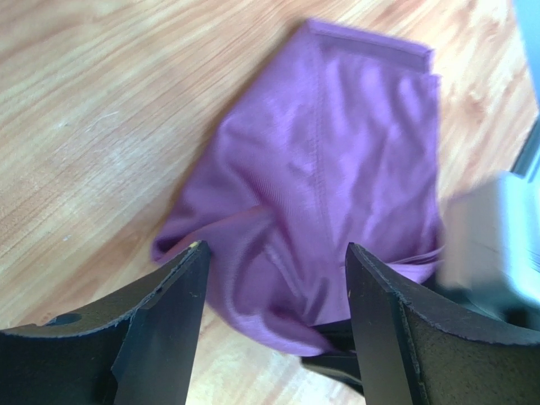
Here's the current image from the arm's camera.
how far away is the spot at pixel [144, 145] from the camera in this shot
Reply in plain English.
The spot at pixel [144, 145] appears at a camera distance of 18.0 centimeters.
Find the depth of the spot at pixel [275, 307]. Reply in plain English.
The camera is separated from the spot at pixel [275, 307] by 21.9 centimeters.
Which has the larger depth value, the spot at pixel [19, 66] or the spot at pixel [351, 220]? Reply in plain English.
Measured from the camera, the farther of the spot at pixel [19, 66] and the spot at pixel [351, 220] is the spot at pixel [351, 220].
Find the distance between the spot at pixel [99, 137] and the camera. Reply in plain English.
The depth of the spot at pixel [99, 137] is 16.7 centimeters.
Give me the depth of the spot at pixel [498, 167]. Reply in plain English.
The range from the camera to the spot at pixel [498, 167] is 42.5 centimeters.
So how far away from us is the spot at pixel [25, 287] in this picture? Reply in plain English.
From where the picture was taken, the spot at pixel [25, 287] is about 15.3 centimeters away.
